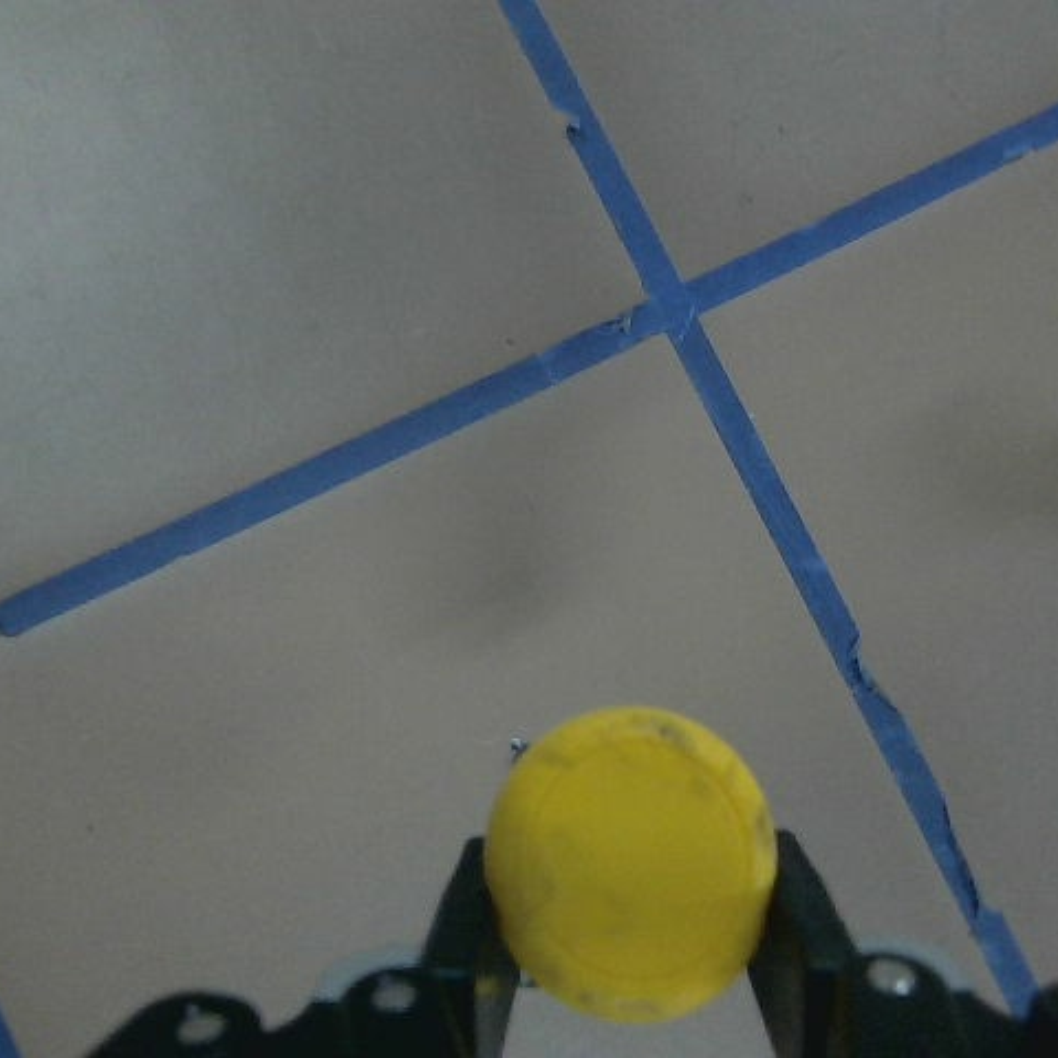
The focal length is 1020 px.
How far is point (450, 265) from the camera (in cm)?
27.8
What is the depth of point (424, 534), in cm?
27.0
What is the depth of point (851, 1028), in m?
0.106
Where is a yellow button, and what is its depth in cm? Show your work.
Position in the image: (629, 838)
Endpoints: (592, 1012), (666, 713)
Span in the image = √((666 - 592)² + (1012 - 713)²) = 308 px
Actual span ≈ 4.0 cm
Distance = focal length · actual span / span in the image = 1020 · 4.0 / 308 = 13.2 cm
